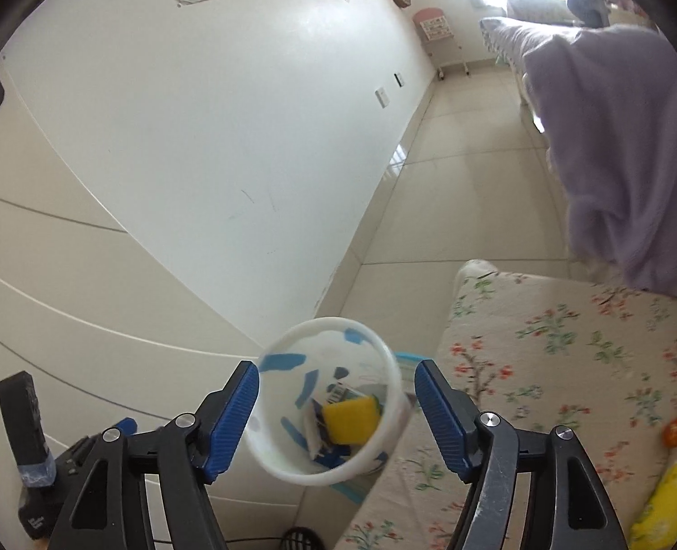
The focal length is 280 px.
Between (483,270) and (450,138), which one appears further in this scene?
(450,138)

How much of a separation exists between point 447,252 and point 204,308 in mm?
608

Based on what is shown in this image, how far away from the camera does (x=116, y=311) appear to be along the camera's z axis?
0.807 feet

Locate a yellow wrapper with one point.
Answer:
[665, 507]

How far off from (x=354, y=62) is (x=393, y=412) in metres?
1.193

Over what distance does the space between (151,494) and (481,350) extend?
419 mm

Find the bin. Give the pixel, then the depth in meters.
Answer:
(290, 470), 0.231 meters

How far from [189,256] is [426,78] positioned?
219.7 cm

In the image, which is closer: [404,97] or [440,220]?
[440,220]

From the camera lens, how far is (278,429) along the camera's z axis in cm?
31.5

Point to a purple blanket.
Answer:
[615, 147]

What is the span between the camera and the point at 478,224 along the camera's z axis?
2.366ft

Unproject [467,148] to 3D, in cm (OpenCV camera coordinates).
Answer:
(54.5, -54.7, 101.1)

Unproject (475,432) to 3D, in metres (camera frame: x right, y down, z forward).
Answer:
(0.041, 0.046, 0.065)

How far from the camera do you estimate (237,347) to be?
39.1cm

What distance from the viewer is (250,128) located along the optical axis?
536 millimetres

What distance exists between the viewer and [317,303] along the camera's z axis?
695 mm

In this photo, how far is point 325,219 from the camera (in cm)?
73.1

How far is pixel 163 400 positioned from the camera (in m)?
0.276
